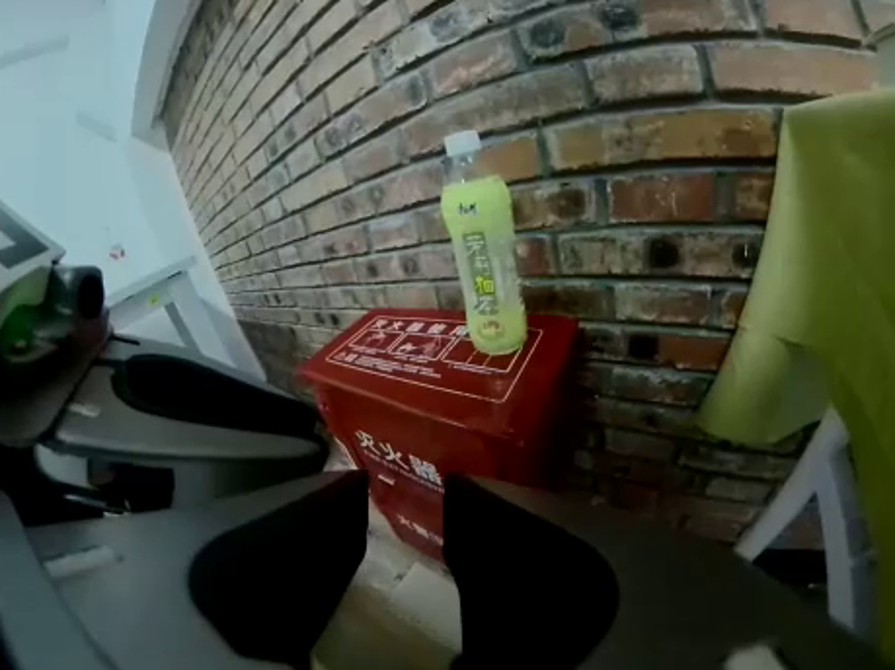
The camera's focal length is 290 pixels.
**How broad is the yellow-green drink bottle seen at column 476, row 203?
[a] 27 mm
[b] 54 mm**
b

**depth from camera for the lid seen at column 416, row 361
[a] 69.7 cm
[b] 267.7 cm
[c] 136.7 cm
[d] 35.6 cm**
d

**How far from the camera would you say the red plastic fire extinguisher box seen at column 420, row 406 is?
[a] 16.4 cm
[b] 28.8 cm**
b

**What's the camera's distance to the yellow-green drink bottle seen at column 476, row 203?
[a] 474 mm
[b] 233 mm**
b

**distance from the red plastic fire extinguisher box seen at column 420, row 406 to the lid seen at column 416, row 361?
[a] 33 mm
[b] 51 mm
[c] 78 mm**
c

